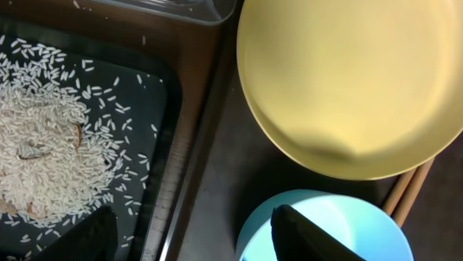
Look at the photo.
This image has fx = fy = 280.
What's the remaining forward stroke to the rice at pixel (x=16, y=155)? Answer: roughly 93 mm
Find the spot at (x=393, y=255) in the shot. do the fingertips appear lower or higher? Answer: higher
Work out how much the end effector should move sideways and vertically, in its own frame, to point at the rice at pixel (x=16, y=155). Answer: left: 122 mm, down: 36 mm
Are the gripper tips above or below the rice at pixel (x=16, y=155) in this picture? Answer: below
